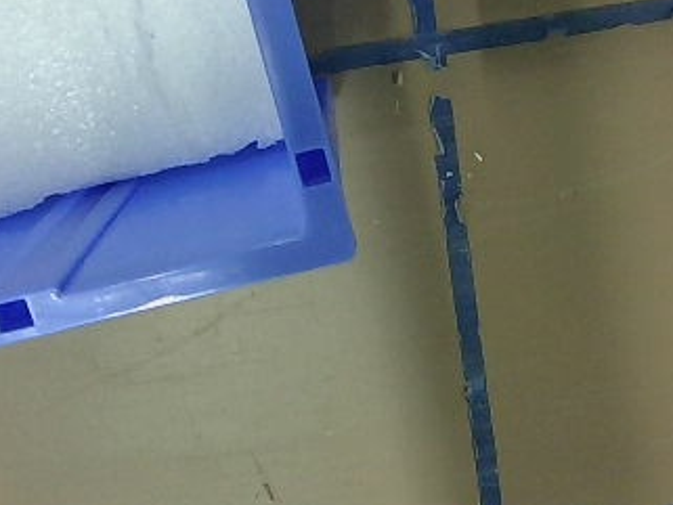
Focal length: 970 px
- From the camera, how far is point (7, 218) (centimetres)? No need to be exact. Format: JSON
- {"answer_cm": 38}
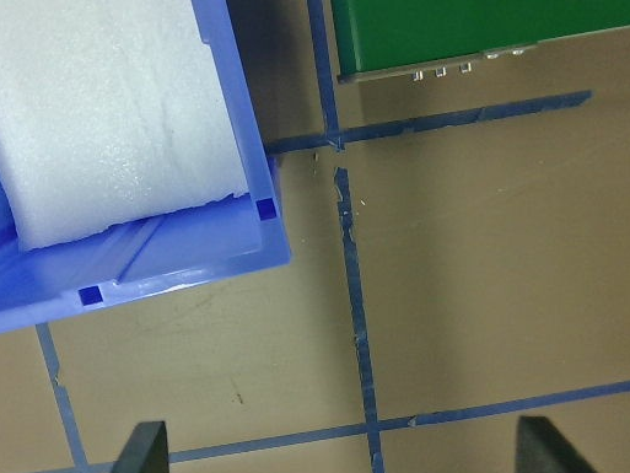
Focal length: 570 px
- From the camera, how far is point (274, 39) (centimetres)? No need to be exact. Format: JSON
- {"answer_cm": 38}
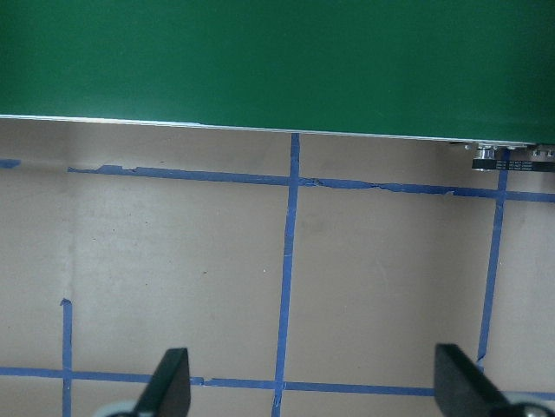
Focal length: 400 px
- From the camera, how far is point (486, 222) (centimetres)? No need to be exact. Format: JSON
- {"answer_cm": 47}
